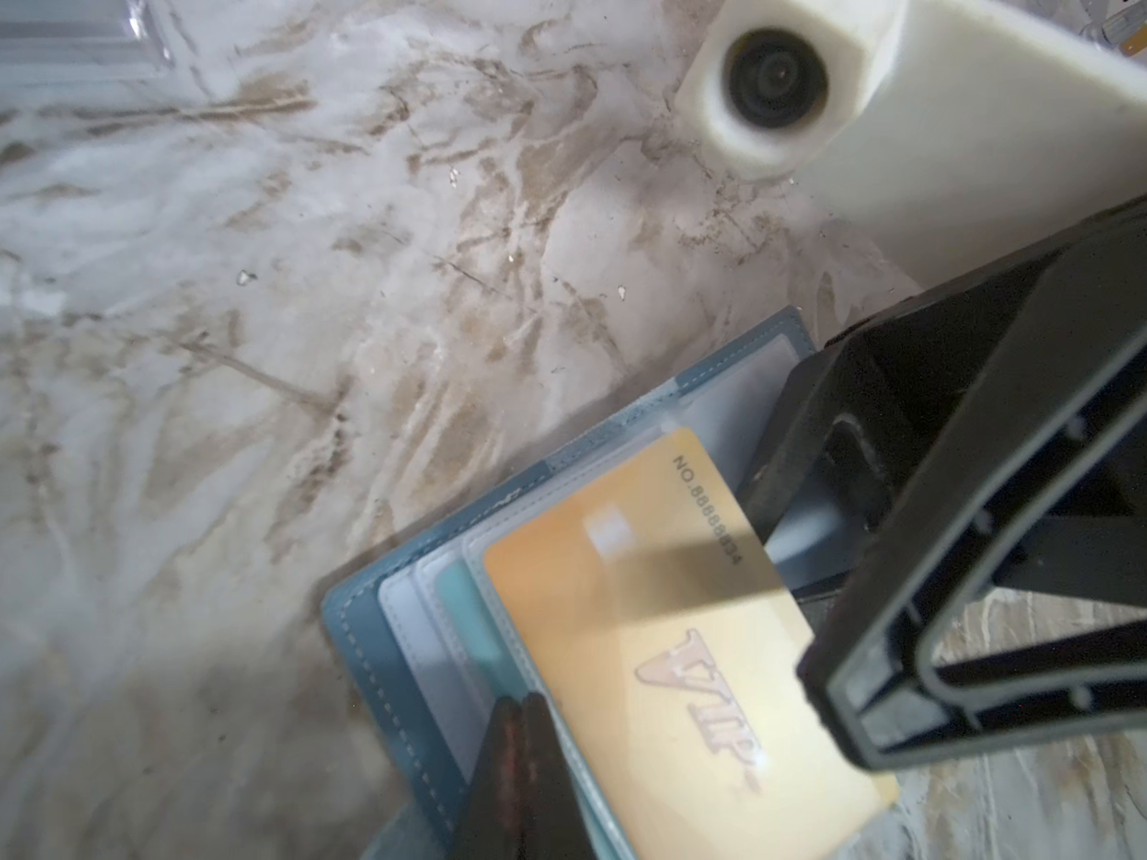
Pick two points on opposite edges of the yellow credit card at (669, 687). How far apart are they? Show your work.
Actual size: about 5.1 cm
Edge pixels: (576, 740), (801, 614)
Size in pixels = sqrt((801 - 576)^2 + (740 - 614)^2) = 258 px
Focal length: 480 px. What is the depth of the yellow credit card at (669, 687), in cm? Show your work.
Depth = focal length * actual size / size in pixels = 480 * 5.1 / 258 = 9.5 cm
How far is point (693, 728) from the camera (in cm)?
9.3
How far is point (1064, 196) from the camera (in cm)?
9.1
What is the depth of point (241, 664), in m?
0.092
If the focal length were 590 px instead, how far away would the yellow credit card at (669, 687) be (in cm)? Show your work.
Depth = focal length * actual size / size in pixels = 590 * 5.1 / 258 = 11.7 cm
